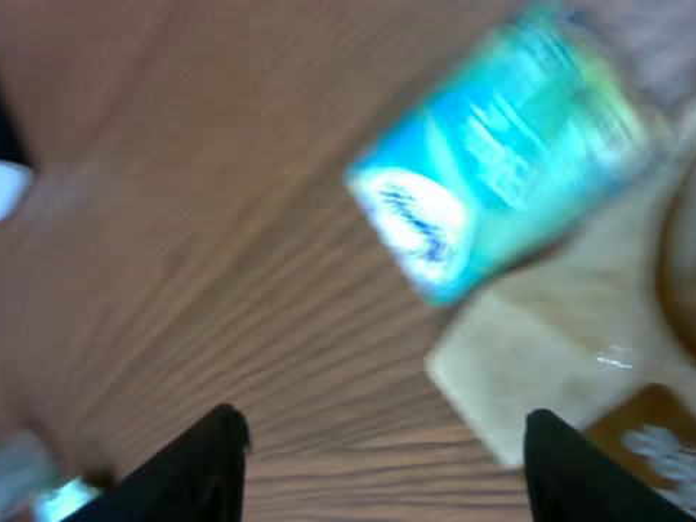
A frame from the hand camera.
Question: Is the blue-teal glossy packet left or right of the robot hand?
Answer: right

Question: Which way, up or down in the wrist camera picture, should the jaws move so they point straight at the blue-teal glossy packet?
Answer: up

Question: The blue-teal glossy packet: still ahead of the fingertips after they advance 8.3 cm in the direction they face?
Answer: no

